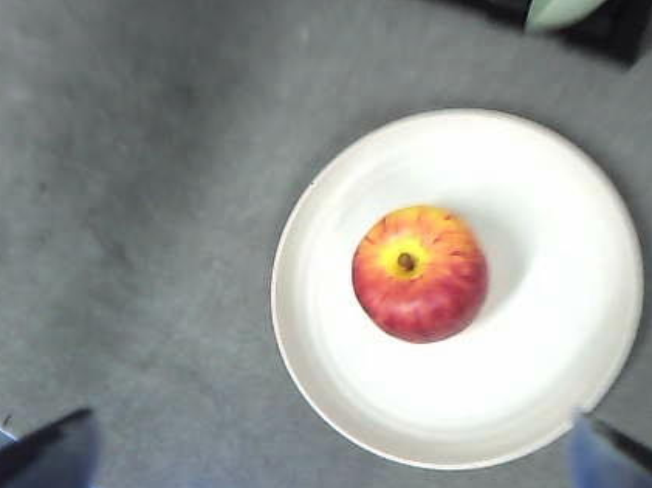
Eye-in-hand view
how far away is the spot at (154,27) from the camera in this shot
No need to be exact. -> around 51 cm
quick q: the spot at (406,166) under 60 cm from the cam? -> yes
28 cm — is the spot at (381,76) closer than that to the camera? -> no
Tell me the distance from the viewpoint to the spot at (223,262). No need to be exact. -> around 45 cm
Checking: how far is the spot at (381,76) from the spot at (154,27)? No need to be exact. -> around 17 cm
